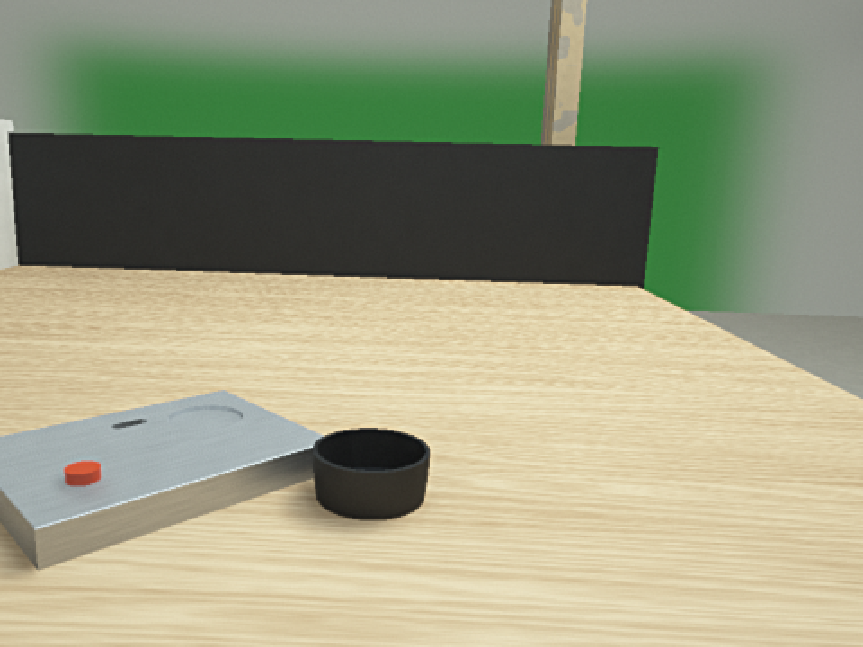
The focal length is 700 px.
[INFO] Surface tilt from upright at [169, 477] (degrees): 89°
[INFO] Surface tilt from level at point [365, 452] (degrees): 85°
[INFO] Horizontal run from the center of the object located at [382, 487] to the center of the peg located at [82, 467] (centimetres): 16.1 cm
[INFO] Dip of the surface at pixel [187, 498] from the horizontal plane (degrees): 90°
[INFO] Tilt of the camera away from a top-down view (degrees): 78°
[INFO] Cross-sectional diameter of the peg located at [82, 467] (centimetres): 1.9 cm
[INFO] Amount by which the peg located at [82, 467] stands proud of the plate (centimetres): 0.7 cm
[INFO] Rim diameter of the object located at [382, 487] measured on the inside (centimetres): 6.4 cm
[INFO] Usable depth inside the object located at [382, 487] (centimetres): 2.5 cm
